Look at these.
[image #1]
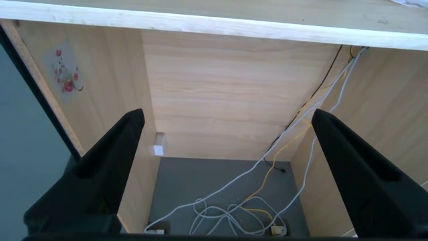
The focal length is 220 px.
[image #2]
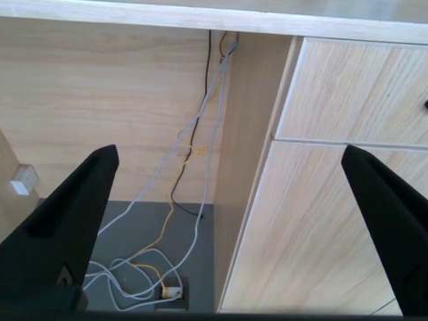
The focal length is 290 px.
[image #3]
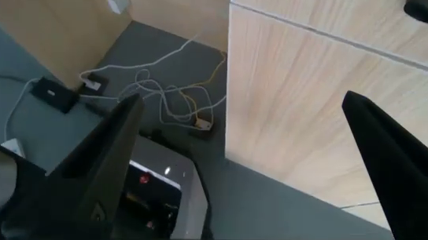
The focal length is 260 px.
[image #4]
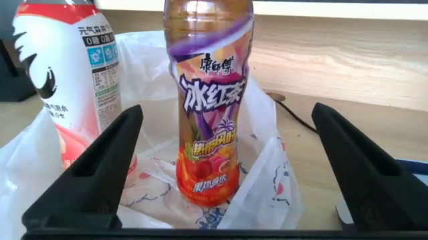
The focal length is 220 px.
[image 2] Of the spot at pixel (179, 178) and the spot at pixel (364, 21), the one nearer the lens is the spot at pixel (364, 21).
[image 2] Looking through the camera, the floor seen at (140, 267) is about 106.7 cm away.
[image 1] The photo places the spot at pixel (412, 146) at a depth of 57.2 cm.
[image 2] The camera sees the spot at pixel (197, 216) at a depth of 120.4 cm.
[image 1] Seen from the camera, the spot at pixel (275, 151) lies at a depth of 118.7 cm.
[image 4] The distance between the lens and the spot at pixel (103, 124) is 17.5 cm.
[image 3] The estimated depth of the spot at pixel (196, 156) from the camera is 108.0 cm.
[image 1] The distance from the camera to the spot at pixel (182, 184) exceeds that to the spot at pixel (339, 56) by 35.4 cm.
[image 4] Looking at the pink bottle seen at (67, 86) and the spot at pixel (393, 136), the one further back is the spot at pixel (393, 136).
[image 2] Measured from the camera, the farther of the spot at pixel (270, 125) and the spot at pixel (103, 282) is the spot at pixel (103, 282).
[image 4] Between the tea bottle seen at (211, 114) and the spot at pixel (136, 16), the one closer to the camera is the tea bottle seen at (211, 114).
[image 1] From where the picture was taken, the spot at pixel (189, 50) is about 75.0 cm away.
